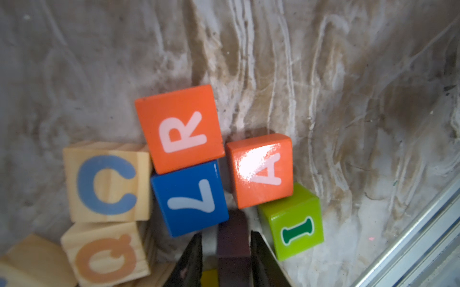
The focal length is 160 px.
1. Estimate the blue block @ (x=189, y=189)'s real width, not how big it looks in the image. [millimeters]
Approx. 29 millimeters
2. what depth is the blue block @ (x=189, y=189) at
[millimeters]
Approx. 72 millimeters
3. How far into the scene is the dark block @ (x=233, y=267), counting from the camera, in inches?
Approx. 2.9 inches
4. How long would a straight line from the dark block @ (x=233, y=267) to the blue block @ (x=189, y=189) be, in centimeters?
Approx. 3.9 centimeters
